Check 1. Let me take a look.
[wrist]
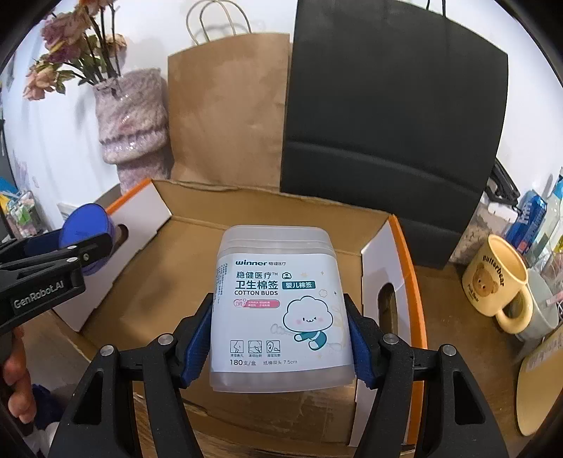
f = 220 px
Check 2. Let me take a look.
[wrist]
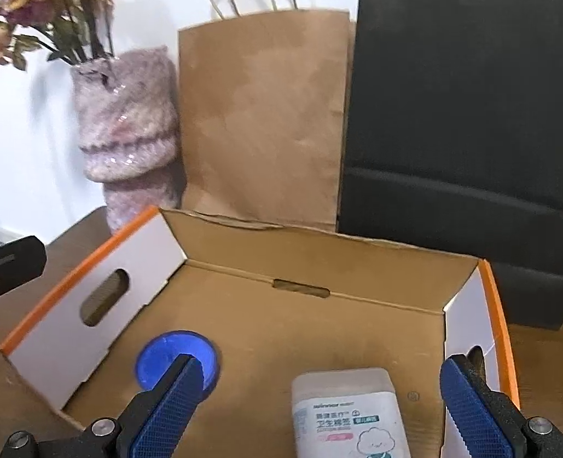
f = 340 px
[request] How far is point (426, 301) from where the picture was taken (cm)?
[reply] 28.3 centimeters.
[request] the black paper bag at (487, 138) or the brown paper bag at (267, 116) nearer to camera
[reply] The black paper bag.
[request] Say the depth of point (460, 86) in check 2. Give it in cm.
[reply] 20.9 centimeters.
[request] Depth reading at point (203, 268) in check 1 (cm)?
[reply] 23.7 centimeters.
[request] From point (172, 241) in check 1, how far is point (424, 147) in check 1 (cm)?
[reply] 32.3 centimeters.
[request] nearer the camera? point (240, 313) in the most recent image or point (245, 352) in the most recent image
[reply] Point (245, 352) in the most recent image.
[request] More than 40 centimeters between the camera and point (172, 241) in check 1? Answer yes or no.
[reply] No.
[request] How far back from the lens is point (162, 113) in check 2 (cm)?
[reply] 35.9 centimeters.
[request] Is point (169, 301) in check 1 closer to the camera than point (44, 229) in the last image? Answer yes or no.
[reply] Yes.
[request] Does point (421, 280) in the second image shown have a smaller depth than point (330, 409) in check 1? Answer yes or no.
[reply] No.
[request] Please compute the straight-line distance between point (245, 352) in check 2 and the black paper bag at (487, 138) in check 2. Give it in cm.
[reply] 25.6 centimeters.
